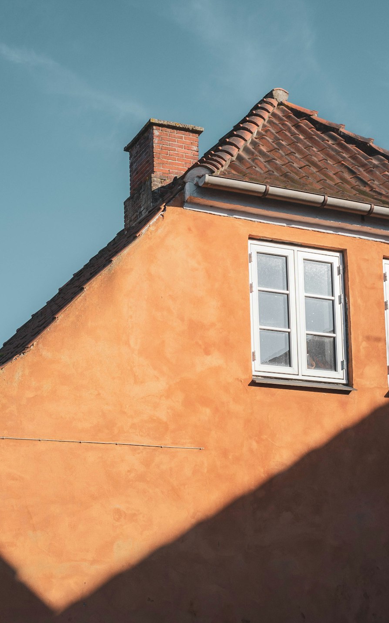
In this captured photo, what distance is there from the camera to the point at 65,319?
760 centimetres

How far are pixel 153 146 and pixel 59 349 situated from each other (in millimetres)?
4744

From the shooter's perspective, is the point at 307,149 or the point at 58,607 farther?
the point at 307,149

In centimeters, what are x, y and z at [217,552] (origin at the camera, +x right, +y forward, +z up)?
(23, 767, -237)

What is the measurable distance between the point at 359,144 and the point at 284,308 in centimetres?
338

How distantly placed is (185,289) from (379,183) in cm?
318

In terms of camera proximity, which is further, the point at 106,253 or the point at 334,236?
the point at 106,253

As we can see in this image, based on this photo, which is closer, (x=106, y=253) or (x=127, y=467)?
(x=127, y=467)

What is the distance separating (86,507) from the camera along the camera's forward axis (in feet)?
23.8

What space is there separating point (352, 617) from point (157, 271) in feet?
13.5

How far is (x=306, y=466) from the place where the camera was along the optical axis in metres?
8.32

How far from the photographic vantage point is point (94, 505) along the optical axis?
7.29 m

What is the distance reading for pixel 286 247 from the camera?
889 centimetres

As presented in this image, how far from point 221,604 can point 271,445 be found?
1663 millimetres

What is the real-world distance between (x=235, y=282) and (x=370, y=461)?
2.46 meters

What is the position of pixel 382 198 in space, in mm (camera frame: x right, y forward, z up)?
(2263, 9413, 1361)

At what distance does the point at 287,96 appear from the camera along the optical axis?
11.1 metres

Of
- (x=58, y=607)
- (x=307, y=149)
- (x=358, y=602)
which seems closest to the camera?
(x=58, y=607)

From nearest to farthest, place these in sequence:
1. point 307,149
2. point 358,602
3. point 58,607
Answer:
point 58,607, point 358,602, point 307,149

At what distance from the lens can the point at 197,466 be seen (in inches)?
308

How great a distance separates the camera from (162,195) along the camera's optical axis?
1096cm

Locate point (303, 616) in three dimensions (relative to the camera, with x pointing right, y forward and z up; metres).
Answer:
(1.10, 7.88, -3.08)

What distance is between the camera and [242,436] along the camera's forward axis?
8.11 metres
